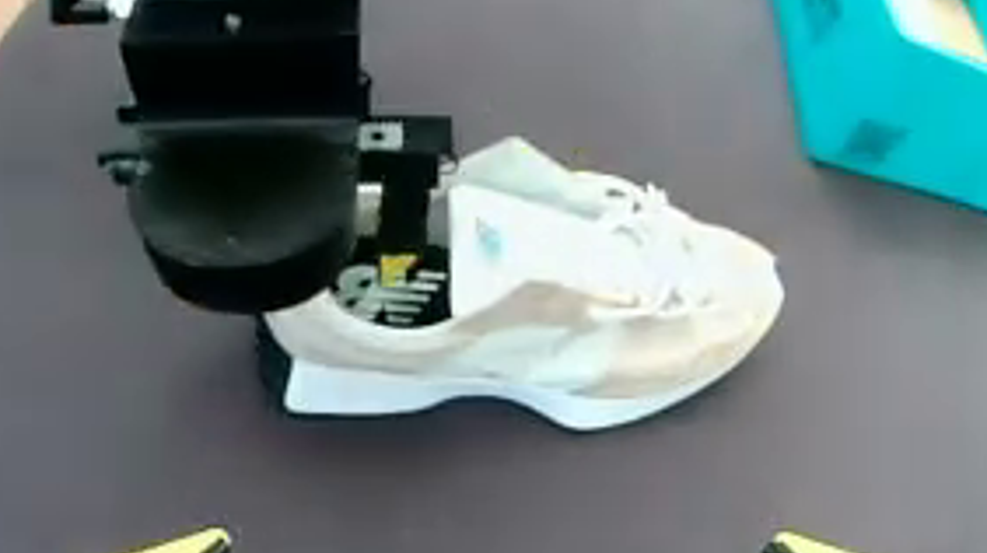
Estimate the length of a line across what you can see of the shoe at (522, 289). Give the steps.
True span ~ 12.7 cm
Opposite edges: (517, 401), (530, 146)
Span in pixels = sqrt((530 - 517)**2 + (401 - 146)**2) = 255 px
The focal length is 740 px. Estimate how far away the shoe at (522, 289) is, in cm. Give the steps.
Depth = focal length * true span / span in pixels = 740 * 12.7 / 255 = 36.9 cm
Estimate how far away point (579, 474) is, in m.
0.385
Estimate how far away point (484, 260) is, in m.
0.331
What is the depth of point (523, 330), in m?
0.332
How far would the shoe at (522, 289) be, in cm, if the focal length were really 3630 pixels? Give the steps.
Depth = focal length * true span / span in pixels = 3630 * 12.7 / 255 = 180.8 cm
